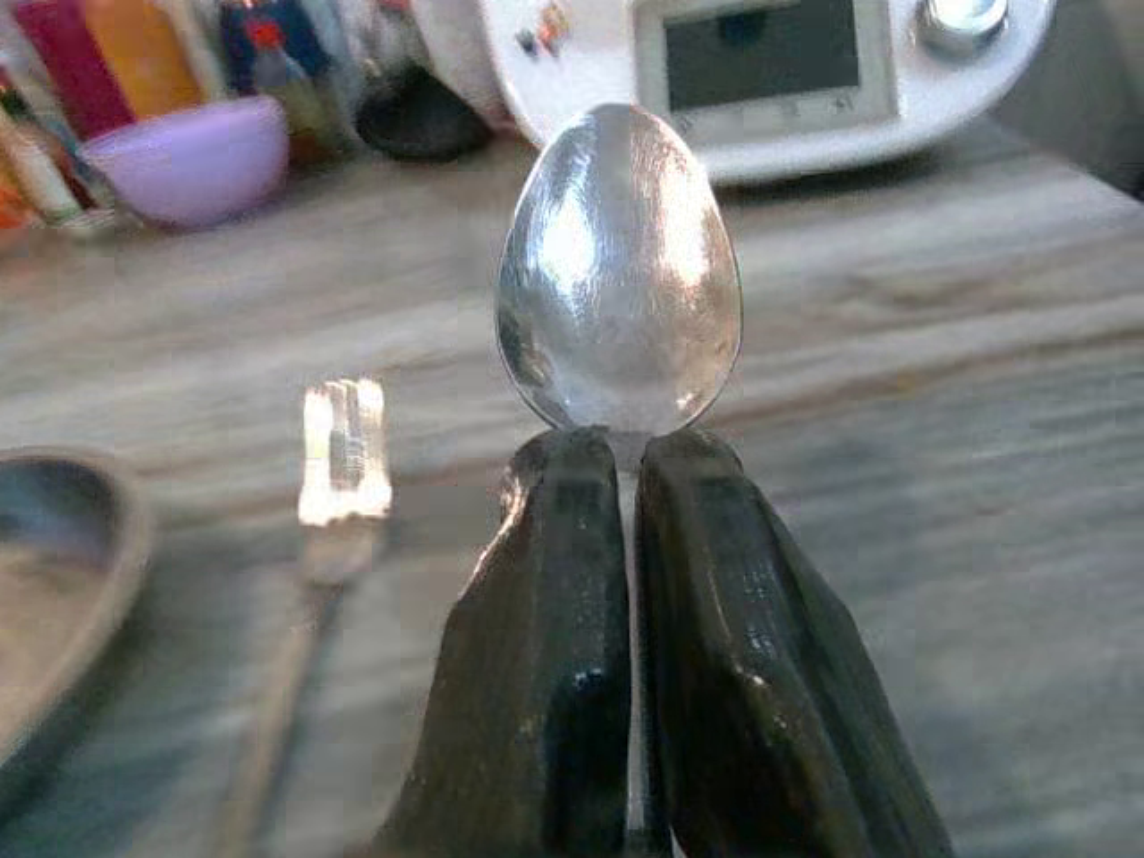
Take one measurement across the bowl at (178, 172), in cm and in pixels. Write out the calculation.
Real size ≈ 11.9 cm
Endpoints: (113, 188), (288, 145)
Apparent size = √((288 - 113)² + (188 - 145)²) = 180 px
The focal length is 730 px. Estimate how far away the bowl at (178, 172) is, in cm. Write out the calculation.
Depth = focal length · real size / apparent size = 730 · 11.9 / 180 = 48.3 cm
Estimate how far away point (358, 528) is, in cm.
20.4
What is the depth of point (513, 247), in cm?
12.6
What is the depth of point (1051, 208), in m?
0.289
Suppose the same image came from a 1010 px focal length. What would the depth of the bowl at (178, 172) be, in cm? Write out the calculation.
Depth = focal length · real size / apparent size = 1010 · 11.9 / 180 = 66.8 cm
